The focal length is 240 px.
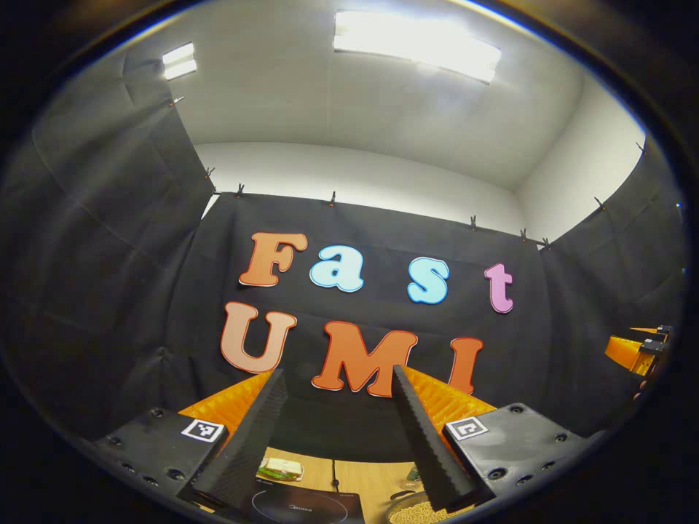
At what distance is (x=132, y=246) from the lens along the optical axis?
0.560 m

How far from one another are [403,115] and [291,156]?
1.199m

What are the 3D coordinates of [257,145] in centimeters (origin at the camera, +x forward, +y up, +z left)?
(218.8, 150.9, 101.6)

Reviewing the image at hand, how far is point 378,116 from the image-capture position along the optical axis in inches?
67.82

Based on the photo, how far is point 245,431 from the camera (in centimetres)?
6.9

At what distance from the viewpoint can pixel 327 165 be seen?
2.052 meters

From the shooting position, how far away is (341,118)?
5.978 ft

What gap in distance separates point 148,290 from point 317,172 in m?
1.811

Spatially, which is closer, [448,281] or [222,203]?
[448,281]

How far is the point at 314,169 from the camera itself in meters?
2.032

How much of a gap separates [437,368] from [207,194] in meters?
1.408

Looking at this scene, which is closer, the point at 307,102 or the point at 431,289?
the point at 431,289

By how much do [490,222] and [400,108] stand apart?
1.425 meters

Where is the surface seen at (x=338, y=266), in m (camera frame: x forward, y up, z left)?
(0.897, -0.021, 0.043)

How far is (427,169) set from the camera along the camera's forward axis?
209.3cm

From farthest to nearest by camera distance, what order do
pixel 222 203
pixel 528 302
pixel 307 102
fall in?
pixel 307 102, pixel 222 203, pixel 528 302

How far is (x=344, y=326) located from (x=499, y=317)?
1.987 ft

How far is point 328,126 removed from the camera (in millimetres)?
1943

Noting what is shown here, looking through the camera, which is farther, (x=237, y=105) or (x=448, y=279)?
(x=237, y=105)

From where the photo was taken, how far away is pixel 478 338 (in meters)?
0.721

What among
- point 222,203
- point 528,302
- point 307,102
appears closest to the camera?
point 528,302

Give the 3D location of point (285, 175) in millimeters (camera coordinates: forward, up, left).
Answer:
(2001, 930, 588)

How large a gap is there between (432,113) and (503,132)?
2.247ft
